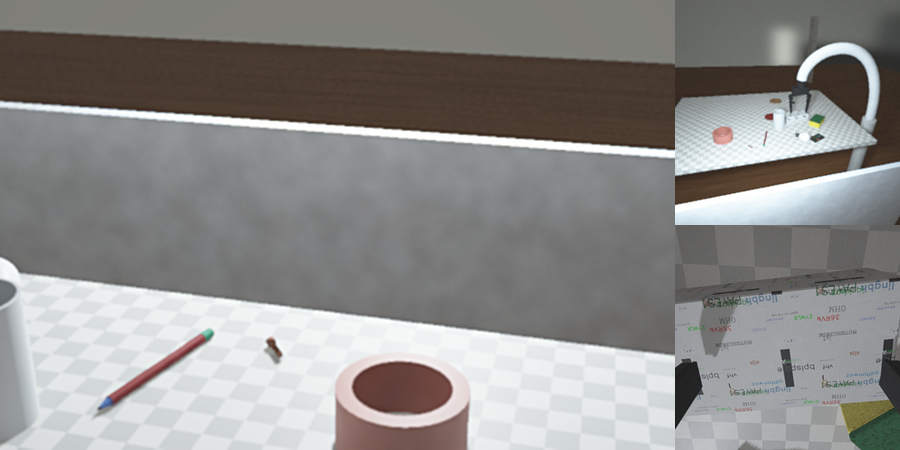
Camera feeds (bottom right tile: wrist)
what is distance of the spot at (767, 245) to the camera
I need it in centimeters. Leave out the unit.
13.1

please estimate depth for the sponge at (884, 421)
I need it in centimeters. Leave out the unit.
14.2

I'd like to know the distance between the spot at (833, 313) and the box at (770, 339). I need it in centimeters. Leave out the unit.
3.5

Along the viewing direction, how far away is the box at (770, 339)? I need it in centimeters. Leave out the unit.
10.3

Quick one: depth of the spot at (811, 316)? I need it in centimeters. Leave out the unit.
9.7

